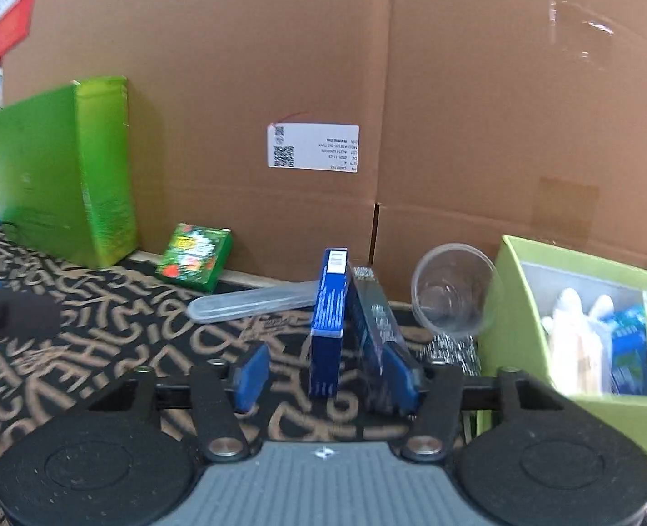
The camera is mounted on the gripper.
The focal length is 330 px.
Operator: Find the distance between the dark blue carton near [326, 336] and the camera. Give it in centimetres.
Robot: 18.7 cm
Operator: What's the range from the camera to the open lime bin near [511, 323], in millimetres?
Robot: 181 mm
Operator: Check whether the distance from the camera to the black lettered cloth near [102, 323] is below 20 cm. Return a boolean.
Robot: False
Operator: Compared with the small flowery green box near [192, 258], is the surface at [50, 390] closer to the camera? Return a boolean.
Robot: True
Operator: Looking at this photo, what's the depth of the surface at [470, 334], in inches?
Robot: 8.6 in
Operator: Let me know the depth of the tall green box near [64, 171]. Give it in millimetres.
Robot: 272 mm
